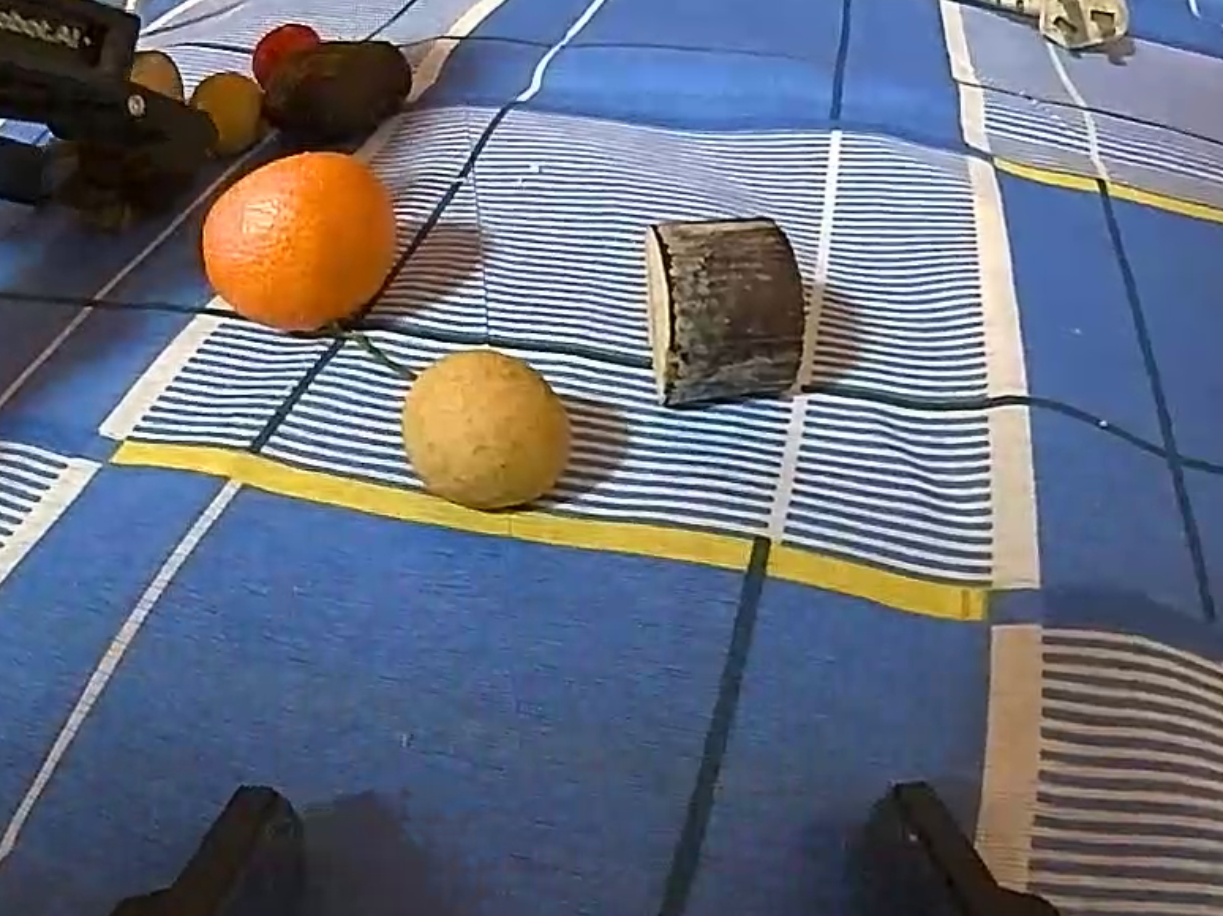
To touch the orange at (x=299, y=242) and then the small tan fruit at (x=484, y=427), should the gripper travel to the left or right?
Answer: right
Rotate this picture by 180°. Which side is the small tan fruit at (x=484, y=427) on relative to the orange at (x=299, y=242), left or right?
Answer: left
